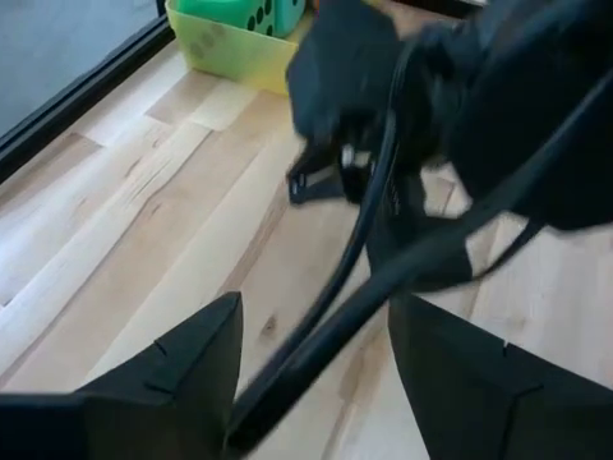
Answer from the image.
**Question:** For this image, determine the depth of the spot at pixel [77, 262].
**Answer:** About 12.3 inches

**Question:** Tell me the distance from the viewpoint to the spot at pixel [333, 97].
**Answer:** About 6.8 inches

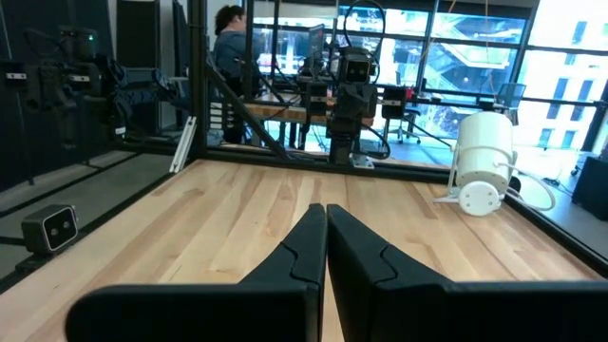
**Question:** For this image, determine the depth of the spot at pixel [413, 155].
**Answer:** About 141.8 inches

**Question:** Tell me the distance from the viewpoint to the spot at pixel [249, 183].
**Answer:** About 25.9 inches

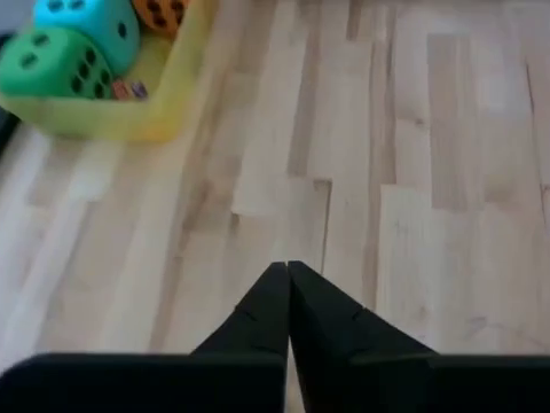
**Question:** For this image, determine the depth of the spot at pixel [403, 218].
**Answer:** About 12.8 inches

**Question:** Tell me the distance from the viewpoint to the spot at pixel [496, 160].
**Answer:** About 13.5 inches

